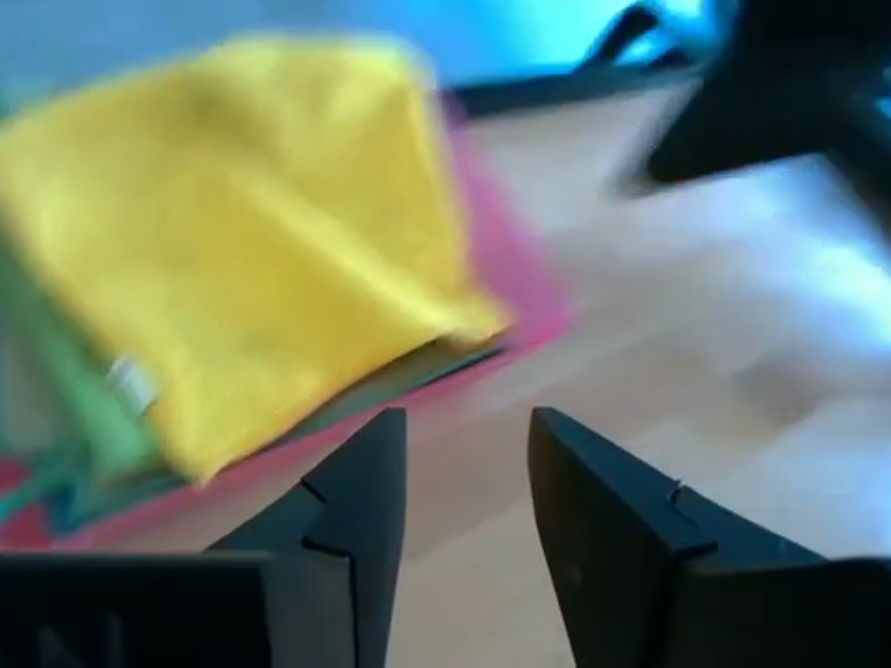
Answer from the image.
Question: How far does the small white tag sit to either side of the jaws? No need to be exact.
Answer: Left 11 centimeters

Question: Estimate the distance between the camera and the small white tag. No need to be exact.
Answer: 21 centimeters

